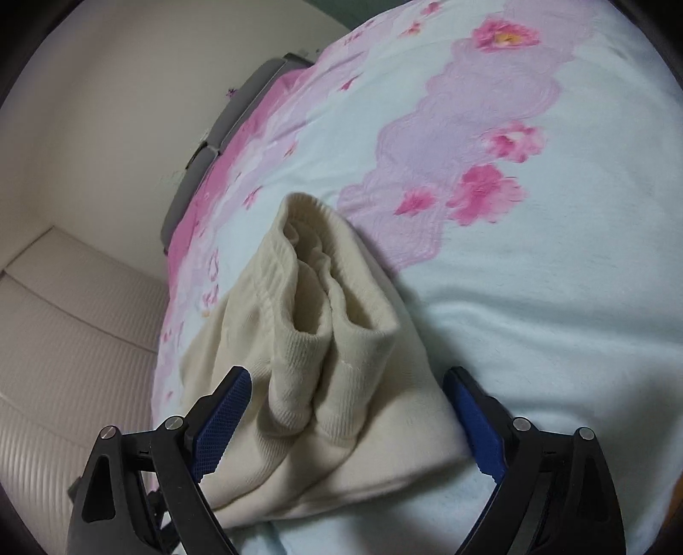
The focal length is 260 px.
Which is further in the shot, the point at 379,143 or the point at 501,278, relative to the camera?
the point at 379,143

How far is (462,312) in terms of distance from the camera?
0.346 feet

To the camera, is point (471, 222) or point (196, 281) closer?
point (471, 222)

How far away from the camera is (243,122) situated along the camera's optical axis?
1.435 meters

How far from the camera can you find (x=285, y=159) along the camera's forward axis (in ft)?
1.276

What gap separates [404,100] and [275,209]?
0.196 meters

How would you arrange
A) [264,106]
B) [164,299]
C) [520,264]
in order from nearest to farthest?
[520,264] → [264,106] → [164,299]

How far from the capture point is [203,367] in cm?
22.4

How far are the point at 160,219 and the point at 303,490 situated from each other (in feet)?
8.361

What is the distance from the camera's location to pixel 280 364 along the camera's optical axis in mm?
89

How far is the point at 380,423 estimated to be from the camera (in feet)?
0.289

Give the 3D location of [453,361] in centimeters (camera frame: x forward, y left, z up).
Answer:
(10.3, -4.6, -2.9)

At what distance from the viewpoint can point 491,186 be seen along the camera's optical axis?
0.114 metres

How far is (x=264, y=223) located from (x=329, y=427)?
28.1 cm

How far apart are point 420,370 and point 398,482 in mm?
44

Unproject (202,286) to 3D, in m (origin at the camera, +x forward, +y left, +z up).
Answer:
(0.472, 0.284, 0.014)

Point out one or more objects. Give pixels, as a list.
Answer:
- elastic waistband (298, 222)
- pants (350, 308)
- ribbed white panel (64, 341)

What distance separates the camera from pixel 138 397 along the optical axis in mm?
1171
